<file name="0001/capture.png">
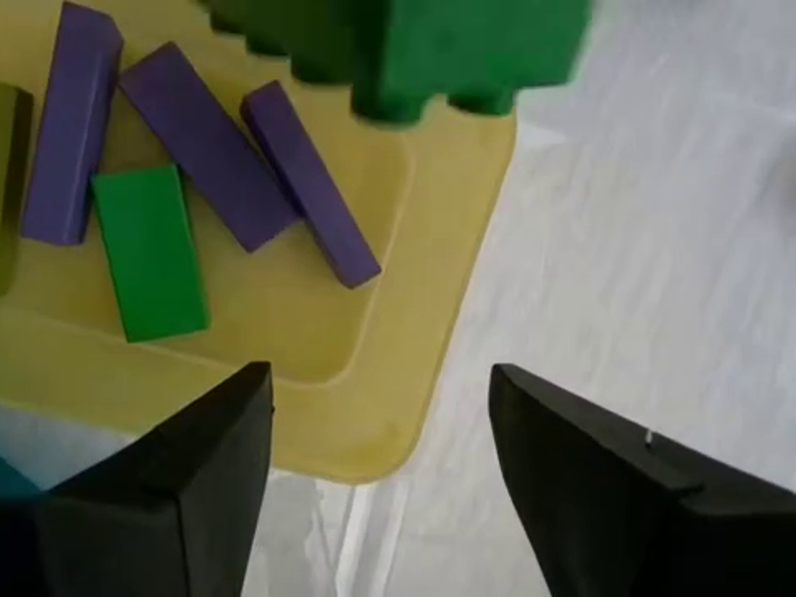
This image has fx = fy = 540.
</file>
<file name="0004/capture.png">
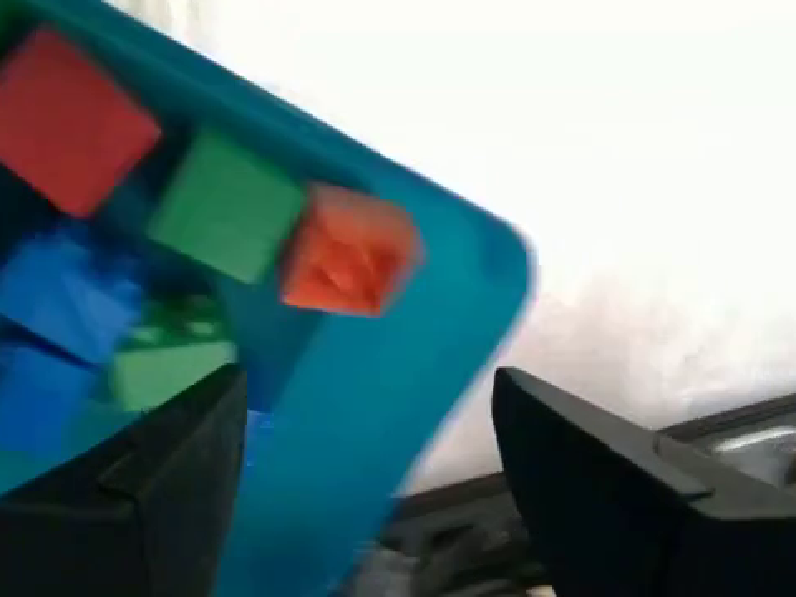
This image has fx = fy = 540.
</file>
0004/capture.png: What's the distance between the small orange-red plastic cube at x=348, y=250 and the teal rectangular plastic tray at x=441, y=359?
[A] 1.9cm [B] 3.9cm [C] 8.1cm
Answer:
B
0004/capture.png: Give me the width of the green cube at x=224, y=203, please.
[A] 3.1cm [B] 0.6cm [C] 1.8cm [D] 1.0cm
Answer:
A
